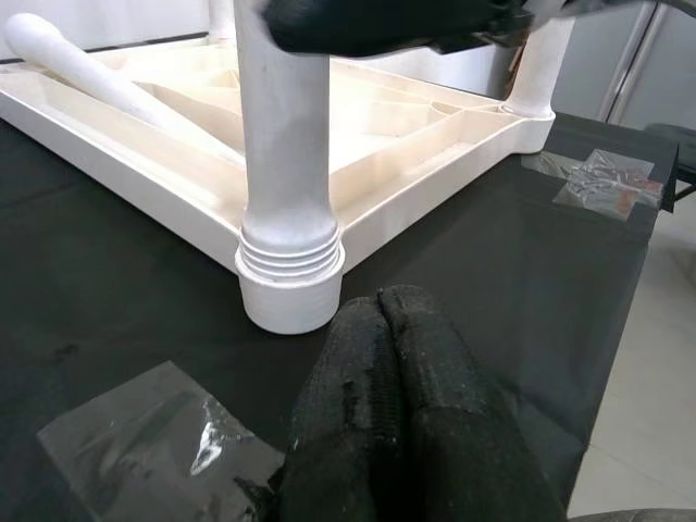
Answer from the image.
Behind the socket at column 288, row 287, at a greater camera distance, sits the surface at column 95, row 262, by 54mm.
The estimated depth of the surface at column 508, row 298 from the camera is 284mm.
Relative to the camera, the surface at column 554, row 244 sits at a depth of 339mm.
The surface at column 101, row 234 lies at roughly 293mm from the camera.
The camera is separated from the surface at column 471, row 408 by 60mm.
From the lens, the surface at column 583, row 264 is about 319mm away.
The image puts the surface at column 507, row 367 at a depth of 239mm.
